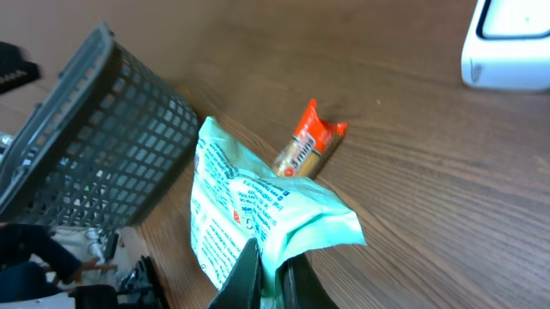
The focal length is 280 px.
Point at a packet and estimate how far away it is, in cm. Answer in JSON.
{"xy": [318, 136], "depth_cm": 42.7}
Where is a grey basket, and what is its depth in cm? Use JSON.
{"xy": [100, 151], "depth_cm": 53.8}
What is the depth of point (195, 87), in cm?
83.0
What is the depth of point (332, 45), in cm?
56.2
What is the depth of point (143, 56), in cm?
94.0
